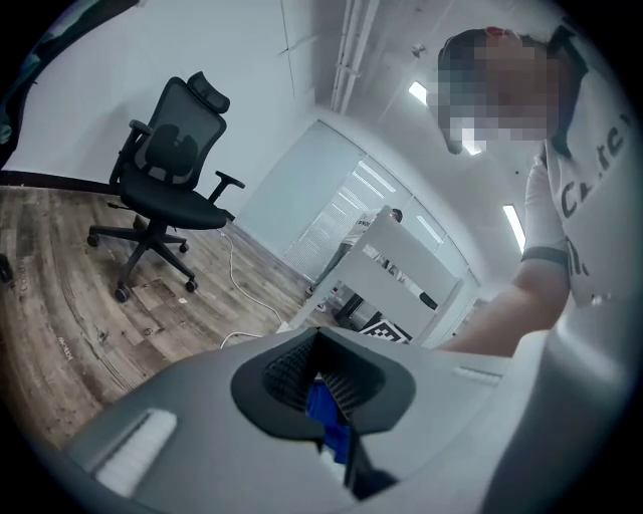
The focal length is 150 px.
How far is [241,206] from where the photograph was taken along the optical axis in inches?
93.08

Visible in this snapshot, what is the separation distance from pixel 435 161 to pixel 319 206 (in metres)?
2.527

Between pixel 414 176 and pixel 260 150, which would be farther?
pixel 414 176

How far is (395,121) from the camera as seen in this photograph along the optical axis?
7.136 ft

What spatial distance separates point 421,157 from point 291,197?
8.544ft

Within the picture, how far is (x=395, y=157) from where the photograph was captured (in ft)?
7.626

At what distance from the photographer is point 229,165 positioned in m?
1.636

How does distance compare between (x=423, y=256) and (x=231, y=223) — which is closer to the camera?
(x=423, y=256)

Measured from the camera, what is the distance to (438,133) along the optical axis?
2011 millimetres

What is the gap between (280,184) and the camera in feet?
7.717

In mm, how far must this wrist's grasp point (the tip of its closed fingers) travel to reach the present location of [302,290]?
1948

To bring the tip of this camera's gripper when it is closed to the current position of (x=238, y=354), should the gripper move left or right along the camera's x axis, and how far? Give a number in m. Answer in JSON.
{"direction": "left", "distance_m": 0.048}

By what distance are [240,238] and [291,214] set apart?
900 mm

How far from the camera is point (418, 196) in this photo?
242.5 cm

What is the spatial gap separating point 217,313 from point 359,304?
1.930m

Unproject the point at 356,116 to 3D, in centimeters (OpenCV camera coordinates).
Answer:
(71.9, -254.1, 220.5)

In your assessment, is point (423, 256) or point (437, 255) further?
point (437, 255)

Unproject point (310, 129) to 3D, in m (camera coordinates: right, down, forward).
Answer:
(-0.118, -2.201, 2.235)

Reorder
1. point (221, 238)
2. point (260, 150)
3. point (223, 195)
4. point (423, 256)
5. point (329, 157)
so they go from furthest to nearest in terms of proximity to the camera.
point (329, 157)
point (223, 195)
point (260, 150)
point (221, 238)
point (423, 256)

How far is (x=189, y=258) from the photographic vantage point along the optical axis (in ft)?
2.950

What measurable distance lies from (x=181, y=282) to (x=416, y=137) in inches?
155.17

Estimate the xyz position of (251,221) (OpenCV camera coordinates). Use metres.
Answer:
(-1.116, -0.532, 2.410)

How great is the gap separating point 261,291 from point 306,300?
667 millimetres

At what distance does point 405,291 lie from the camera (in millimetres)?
384

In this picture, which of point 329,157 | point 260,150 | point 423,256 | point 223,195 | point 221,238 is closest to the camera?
point 423,256

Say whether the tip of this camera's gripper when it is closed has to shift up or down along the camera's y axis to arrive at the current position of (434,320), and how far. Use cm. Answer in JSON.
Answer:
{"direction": "down", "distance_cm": 15.6}

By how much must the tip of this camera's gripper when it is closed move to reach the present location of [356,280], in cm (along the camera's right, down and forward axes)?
(9.4, 2.1, 28.0)
